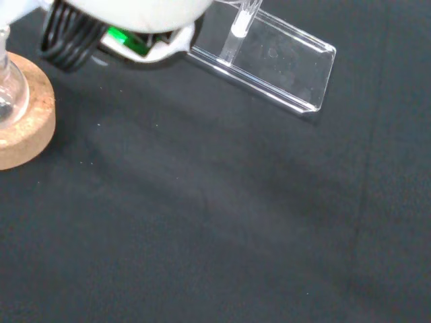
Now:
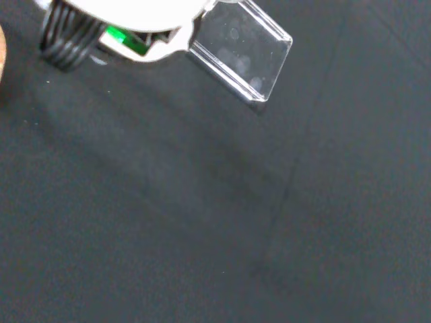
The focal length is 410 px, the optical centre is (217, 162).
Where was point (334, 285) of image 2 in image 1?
out of view
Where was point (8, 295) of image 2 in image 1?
out of view
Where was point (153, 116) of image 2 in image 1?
[203, 141]
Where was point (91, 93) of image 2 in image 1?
[140, 128]
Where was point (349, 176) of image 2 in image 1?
out of view
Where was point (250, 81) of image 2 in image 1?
[298, 94]
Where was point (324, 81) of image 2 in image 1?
[380, 82]
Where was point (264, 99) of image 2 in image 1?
[316, 108]
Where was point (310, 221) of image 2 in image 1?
[398, 227]
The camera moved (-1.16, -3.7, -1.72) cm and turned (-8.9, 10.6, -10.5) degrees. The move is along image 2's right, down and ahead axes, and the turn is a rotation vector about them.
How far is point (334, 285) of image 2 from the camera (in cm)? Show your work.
In image 1: out of view, so can't triangulate
Depth by eye ≈ 38.9 cm
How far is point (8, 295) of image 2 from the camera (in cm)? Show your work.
In image 1: out of view, so can't triangulate
Depth by eye ≈ 24.6 cm
